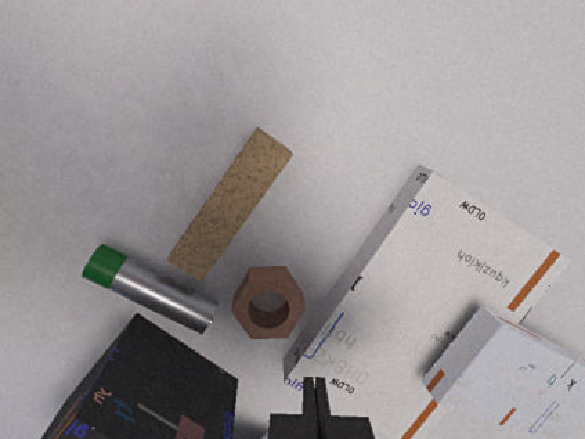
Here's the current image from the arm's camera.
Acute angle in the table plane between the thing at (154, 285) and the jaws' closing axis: 29 degrees
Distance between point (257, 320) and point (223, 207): 6 cm
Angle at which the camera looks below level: 72 degrees
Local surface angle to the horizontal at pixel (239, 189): 0 degrees
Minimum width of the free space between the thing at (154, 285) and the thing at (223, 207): 1 cm
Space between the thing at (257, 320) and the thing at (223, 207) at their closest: 2 cm
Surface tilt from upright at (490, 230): 90 degrees
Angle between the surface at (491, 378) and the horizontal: 15 degrees
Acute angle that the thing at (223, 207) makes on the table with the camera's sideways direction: 54 degrees
